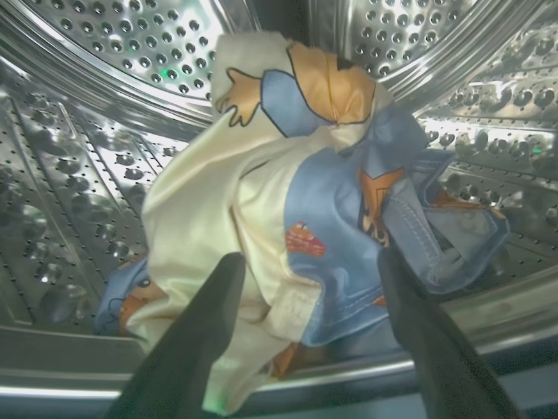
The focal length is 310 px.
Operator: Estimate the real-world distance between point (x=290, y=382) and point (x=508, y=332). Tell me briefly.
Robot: It comes to 8.4 cm.
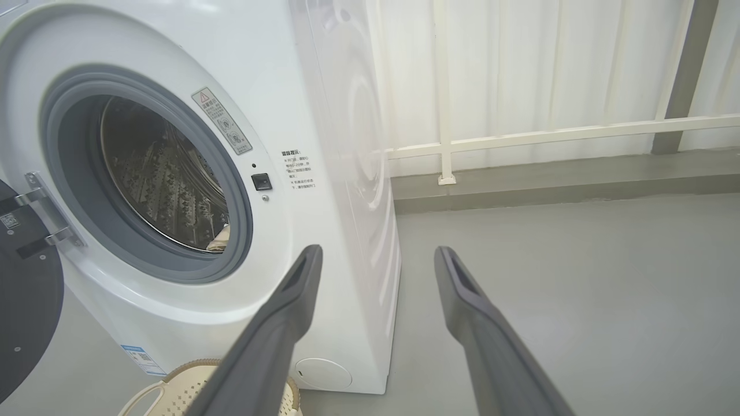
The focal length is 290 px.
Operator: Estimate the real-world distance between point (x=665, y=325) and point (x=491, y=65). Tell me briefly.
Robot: It comes to 99.7 cm.
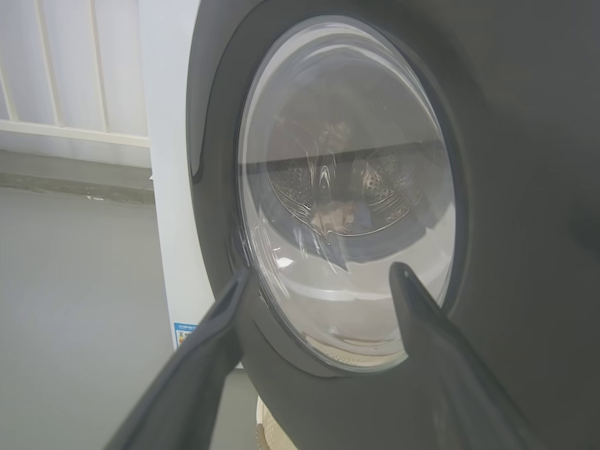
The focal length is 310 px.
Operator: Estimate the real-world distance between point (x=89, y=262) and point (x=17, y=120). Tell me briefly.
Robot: It comes to 74.3 cm.
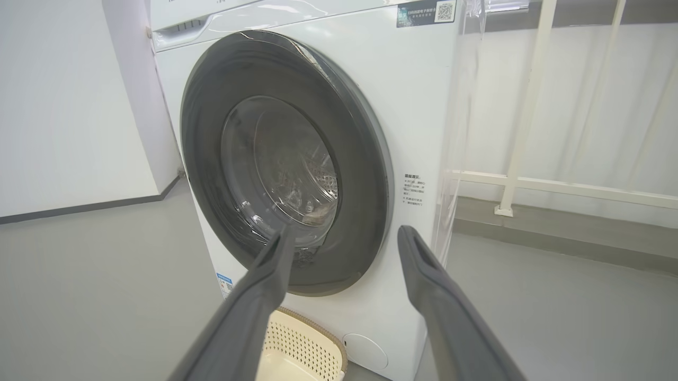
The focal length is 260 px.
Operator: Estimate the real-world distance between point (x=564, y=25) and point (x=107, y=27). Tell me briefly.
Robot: It comes to 211.6 cm.
